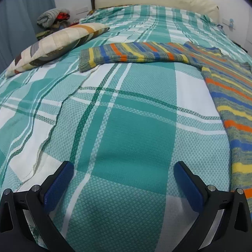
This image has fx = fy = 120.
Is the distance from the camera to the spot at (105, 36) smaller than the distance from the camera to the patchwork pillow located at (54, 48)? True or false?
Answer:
False
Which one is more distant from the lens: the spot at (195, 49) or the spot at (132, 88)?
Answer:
The spot at (195, 49)
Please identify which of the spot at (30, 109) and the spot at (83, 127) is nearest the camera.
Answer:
The spot at (83, 127)
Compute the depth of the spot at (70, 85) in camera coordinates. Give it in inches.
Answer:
Approx. 6.0 in
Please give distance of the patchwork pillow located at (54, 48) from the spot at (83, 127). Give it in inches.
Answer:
Approx. 10.3 in
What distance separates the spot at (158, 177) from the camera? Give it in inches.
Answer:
Approx. 3.3 in
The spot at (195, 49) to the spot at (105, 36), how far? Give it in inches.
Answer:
Approx. 11.2 in
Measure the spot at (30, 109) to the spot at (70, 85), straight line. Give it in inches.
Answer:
Approx. 2.9 in
